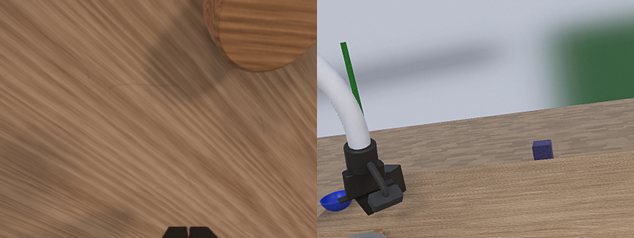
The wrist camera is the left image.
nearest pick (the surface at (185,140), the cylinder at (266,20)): The cylinder at (266,20).
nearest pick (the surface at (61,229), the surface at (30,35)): The surface at (30,35).
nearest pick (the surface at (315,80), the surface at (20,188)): The surface at (315,80).
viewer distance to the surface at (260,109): 0.094 metres.
